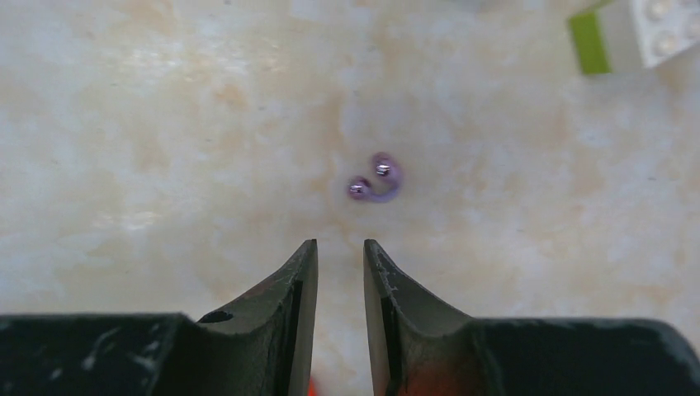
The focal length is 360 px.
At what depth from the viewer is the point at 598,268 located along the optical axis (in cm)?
23.4

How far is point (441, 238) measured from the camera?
20.9 cm

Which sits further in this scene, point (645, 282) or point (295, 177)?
point (645, 282)

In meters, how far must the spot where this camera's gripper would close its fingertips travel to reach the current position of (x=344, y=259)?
0.055

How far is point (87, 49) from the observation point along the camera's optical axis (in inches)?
6.11

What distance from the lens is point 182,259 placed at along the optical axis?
18.7 centimetres

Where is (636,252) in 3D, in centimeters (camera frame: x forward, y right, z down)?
(23.6, 19.2, 3.5)

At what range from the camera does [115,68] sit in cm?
15.9

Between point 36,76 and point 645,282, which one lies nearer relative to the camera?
point 36,76

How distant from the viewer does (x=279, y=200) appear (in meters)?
0.187

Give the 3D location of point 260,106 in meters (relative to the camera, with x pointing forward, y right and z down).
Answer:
(0.173, -0.044, -0.046)

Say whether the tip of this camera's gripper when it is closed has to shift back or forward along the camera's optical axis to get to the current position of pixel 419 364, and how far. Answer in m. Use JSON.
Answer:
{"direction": "back", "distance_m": 0.101}

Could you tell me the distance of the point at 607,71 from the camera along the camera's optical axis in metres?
0.179

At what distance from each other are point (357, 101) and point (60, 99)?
0.444 ft

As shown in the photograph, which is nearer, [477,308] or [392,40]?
[392,40]

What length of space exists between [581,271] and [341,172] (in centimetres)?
17.4

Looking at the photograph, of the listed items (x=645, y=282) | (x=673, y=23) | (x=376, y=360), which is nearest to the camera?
(x=376, y=360)

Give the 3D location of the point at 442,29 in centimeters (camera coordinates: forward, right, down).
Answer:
(17.7, 4.6, -8.6)

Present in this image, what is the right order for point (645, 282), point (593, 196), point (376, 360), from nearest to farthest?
point (376, 360)
point (593, 196)
point (645, 282)

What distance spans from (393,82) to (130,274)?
168 millimetres

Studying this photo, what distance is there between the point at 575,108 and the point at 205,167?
20.5 cm

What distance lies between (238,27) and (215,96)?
3.3 cm

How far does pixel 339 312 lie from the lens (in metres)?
0.211

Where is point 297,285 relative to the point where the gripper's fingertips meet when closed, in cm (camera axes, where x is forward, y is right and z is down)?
(-5.1, -1.0, 0.3)

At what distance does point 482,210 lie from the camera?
209mm

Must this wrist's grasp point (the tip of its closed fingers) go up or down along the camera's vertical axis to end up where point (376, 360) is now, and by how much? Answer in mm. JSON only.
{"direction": "down", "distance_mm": 27}

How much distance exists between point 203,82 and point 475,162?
147 millimetres
